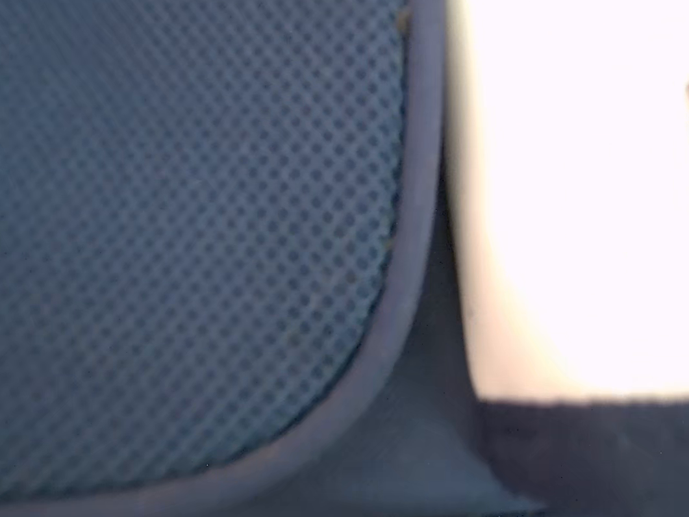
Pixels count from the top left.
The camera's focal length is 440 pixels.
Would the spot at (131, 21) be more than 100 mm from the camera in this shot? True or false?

False.

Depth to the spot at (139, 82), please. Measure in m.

0.059 m.

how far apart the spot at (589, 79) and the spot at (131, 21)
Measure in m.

0.058 m.

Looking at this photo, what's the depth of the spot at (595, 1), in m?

0.056 m.

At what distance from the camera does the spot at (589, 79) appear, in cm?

5.4 cm.

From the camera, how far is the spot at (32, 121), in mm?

61 mm.

